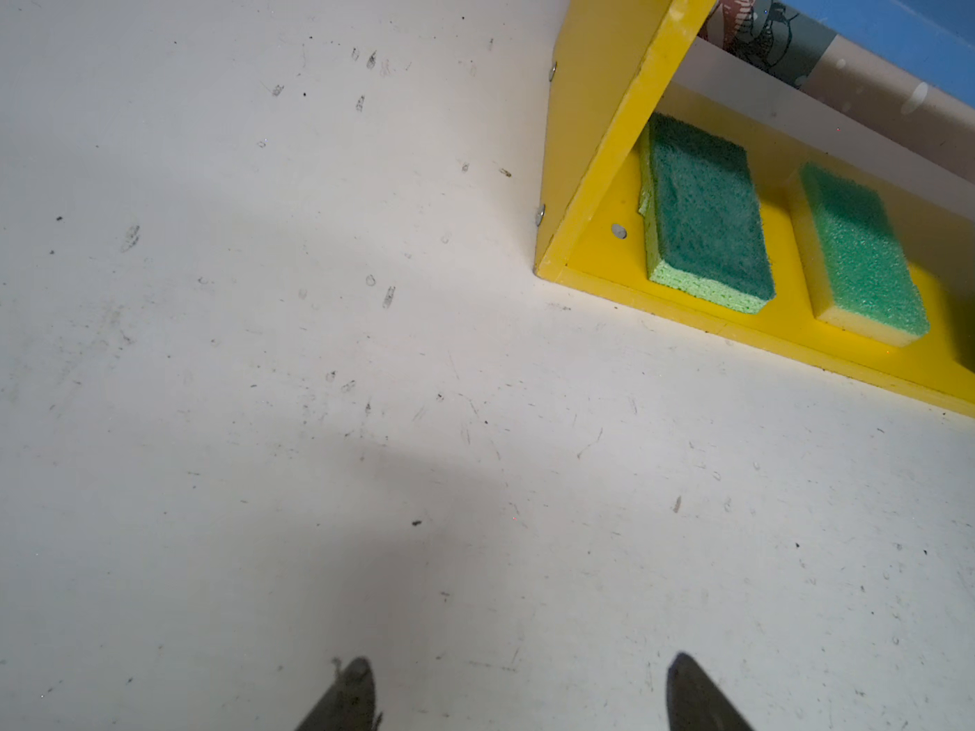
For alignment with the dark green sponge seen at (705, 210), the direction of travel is right.
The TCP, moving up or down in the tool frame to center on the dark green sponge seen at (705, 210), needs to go 6 cm up.
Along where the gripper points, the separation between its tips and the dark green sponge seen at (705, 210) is 22 cm.
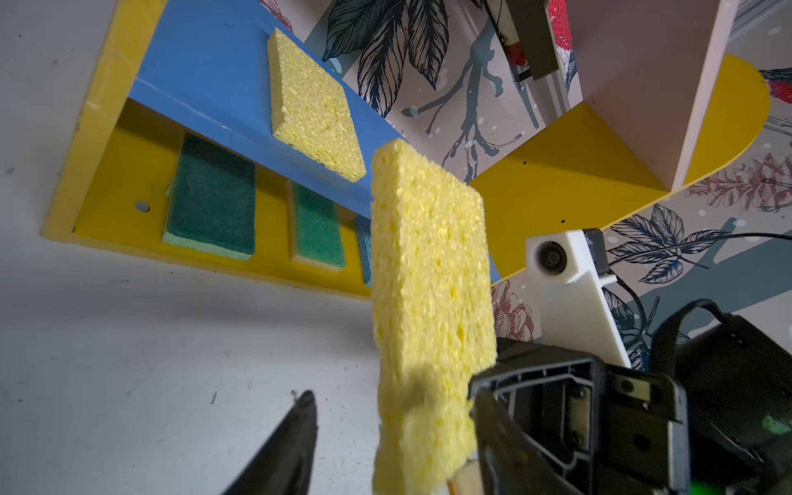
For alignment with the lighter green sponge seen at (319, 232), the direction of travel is left.
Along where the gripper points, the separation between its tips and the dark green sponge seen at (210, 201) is 18 cm.
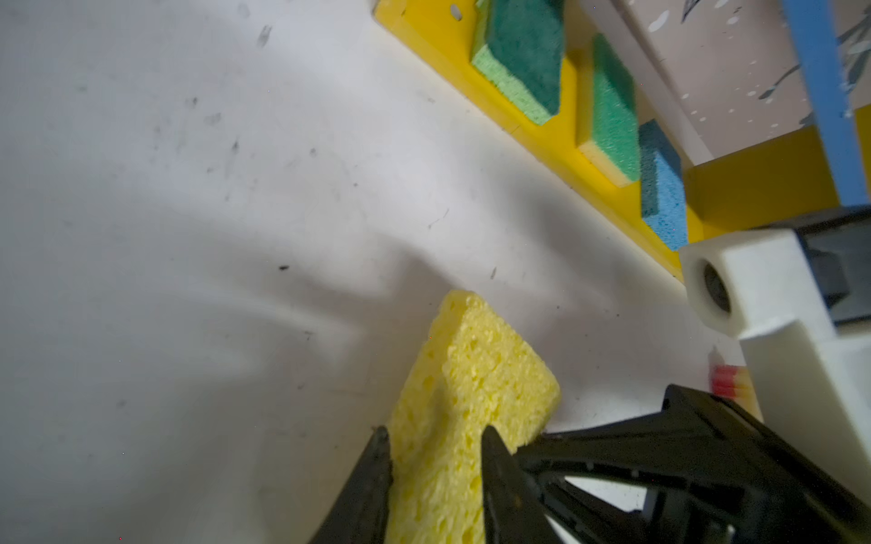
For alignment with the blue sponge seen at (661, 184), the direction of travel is right.
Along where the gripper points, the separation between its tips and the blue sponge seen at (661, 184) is 26 cm.
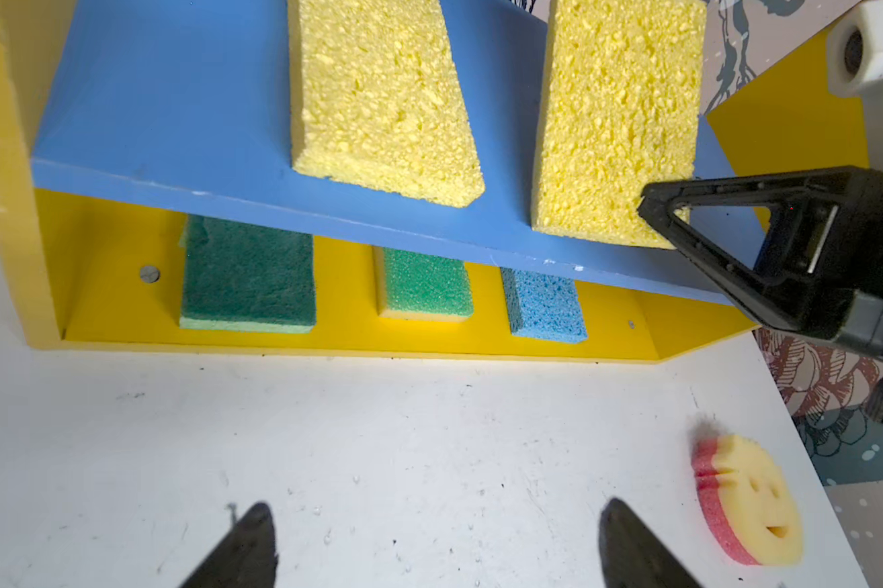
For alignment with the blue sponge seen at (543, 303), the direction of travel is right.
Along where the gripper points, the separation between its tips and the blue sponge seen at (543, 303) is 27 cm.
